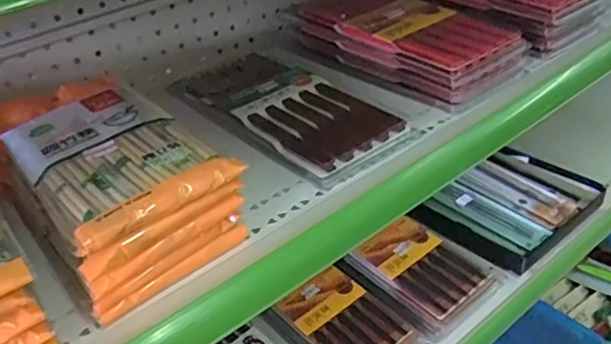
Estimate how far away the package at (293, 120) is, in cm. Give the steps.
Endpoints: (168, 89), (417, 137)
Physical size ≈ 26.0 cm
Apparent size = √((417 − 168)² + (137 − 89)²) = 254 px
Focal length ≈ 550 px
Distance from the camera = focal length × physical size / apparent size = 550 × 26.0 / 254 = 56.3 cm
